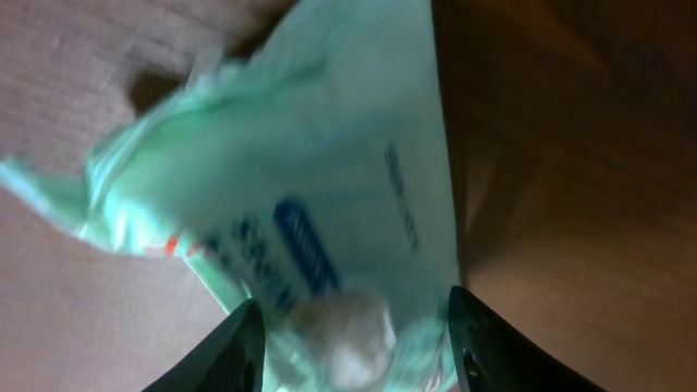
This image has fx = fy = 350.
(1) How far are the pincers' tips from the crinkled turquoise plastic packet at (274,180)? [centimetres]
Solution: 4.4 cm
